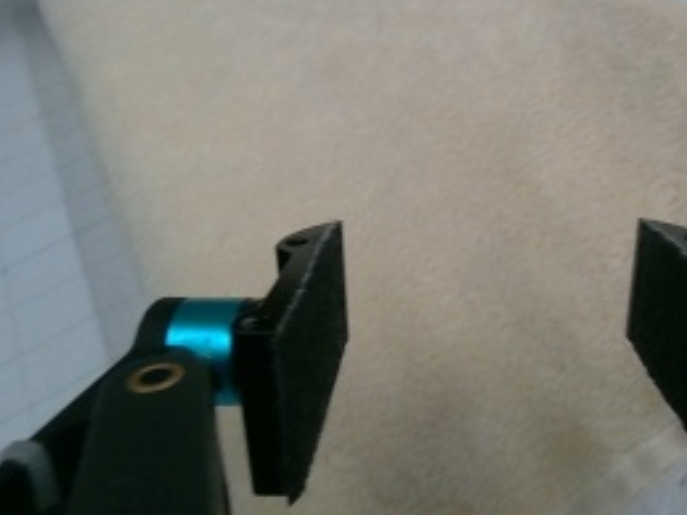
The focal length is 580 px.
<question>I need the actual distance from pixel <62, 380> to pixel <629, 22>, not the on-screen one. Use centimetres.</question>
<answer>20.9 centimetres</answer>
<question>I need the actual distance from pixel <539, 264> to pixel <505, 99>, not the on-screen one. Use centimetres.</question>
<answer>6.6 centimetres</answer>
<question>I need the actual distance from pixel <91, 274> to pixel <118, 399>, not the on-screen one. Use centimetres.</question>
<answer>14.3 centimetres</answer>
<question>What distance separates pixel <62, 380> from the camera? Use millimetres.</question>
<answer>176 millimetres</answer>
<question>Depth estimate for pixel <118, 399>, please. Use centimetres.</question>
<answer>6.6 centimetres</answer>
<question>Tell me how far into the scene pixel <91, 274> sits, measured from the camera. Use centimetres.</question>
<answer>19.8 centimetres</answer>
